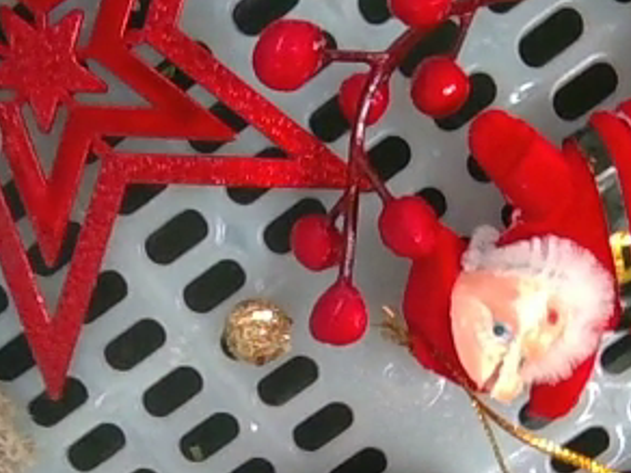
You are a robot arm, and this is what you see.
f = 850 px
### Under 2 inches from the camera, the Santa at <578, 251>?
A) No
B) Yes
A

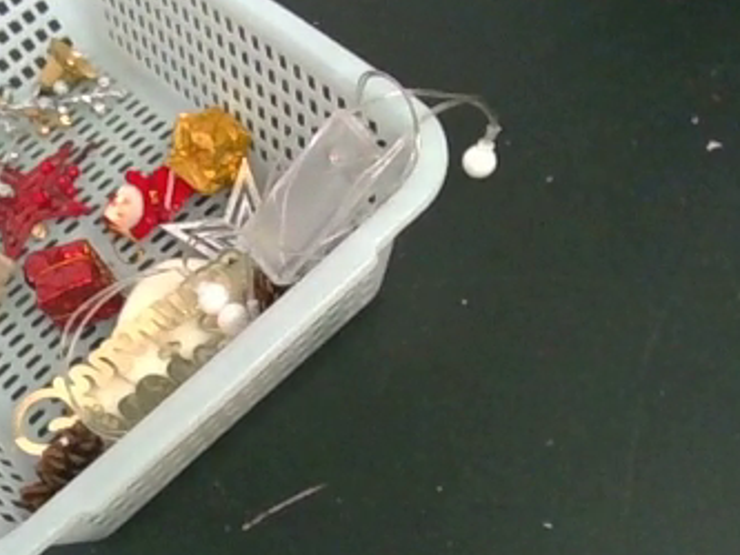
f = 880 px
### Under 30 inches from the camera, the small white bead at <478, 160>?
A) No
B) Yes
B

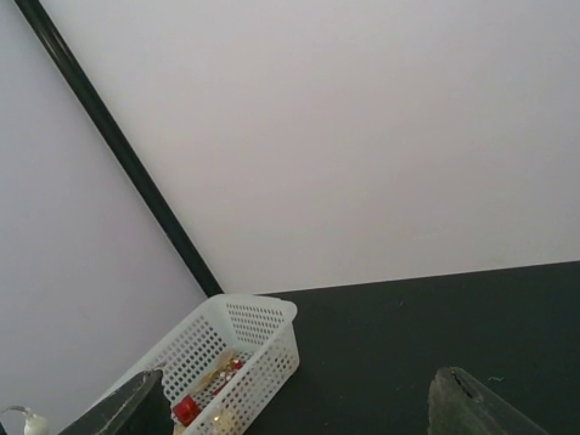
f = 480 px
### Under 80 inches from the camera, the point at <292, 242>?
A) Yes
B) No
A

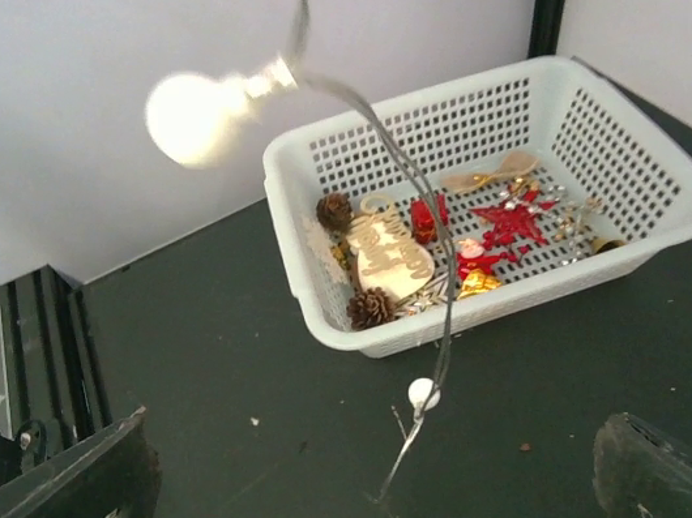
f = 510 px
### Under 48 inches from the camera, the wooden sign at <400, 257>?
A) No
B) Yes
B

